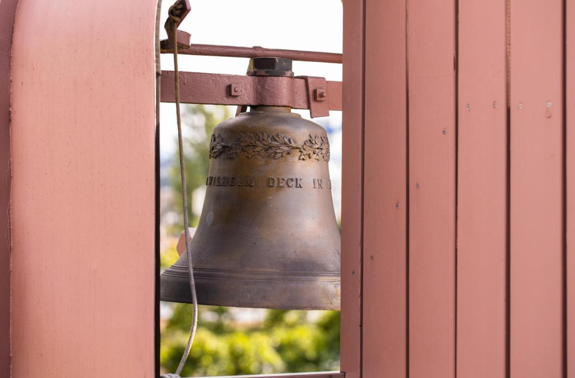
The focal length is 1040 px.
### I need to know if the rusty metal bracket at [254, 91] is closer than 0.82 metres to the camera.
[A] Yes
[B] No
B

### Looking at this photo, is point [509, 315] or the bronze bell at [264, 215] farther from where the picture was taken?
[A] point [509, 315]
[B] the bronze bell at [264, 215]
B

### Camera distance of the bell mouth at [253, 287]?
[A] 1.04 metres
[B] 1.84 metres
B

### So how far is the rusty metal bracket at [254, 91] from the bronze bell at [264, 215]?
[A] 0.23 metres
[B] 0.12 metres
A

